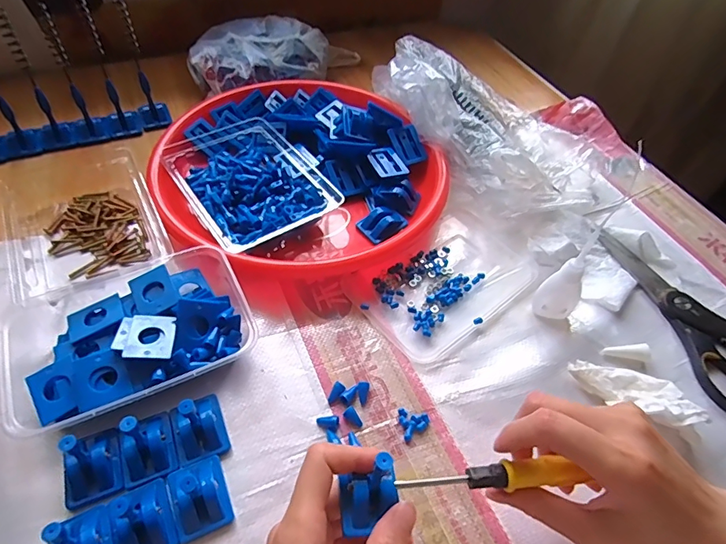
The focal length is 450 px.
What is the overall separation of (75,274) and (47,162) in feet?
0.58

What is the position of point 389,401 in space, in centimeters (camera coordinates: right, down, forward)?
(2.0, 10.0, 35.1)

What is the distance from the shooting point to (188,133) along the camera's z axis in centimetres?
50.6

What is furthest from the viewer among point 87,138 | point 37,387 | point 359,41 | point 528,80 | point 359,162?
point 359,41

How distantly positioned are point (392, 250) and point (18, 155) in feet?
1.42

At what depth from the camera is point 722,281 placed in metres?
0.45

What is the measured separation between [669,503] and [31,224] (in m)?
0.54

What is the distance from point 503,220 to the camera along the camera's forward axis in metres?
0.48

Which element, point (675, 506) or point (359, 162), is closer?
point (675, 506)

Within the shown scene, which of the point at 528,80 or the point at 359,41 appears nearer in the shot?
the point at 528,80

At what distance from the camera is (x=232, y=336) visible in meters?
0.35

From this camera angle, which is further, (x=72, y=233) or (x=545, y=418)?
(x=72, y=233)

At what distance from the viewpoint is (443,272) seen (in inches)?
16.71

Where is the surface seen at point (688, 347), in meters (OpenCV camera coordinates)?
(0.282, 0.065, 0.395)

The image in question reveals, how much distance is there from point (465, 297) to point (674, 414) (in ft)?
0.58

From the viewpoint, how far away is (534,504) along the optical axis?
0.27 metres

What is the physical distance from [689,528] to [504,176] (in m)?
0.33

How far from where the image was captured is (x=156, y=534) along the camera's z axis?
0.910 ft

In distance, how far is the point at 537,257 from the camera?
453mm

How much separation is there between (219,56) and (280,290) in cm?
33.9

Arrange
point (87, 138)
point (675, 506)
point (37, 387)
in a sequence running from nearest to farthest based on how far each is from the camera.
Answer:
point (675, 506) < point (37, 387) < point (87, 138)

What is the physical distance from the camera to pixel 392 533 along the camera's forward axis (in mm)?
234

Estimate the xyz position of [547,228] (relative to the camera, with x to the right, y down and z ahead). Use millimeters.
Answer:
(192, -45, 473)
